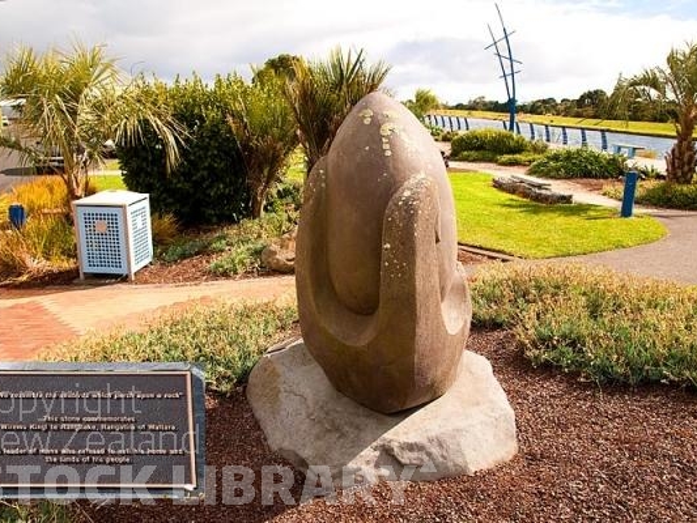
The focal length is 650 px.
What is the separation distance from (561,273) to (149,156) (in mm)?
7988

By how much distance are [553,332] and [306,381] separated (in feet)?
8.20

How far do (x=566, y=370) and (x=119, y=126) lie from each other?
863 cm

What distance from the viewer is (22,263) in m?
10.0

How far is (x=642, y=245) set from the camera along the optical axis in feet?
39.8

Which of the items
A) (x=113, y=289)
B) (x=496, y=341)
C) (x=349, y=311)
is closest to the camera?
(x=349, y=311)

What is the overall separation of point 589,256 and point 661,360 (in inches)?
231

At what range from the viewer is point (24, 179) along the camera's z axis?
2480 cm

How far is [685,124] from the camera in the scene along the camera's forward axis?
57.6 feet

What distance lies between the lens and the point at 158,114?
465 inches

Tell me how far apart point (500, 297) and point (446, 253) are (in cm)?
310

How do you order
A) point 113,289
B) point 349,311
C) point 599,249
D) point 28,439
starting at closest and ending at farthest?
point 28,439, point 349,311, point 113,289, point 599,249

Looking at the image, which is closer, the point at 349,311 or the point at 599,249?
the point at 349,311

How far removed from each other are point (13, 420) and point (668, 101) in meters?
18.6

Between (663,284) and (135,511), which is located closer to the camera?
(135,511)

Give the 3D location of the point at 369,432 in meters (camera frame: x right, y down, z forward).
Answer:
(0.14, 1.15, 4.37)

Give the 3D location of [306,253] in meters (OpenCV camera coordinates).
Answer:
(-0.29, -0.06, 4.47)

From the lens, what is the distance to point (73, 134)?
10.7 metres

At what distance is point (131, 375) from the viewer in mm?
3835

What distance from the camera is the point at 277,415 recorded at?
4725 mm

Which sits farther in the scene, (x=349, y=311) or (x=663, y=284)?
(x=663, y=284)

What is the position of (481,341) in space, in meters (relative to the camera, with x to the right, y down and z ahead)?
(1.35, 0.81, 6.52)

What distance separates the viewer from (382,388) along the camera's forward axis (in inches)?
171
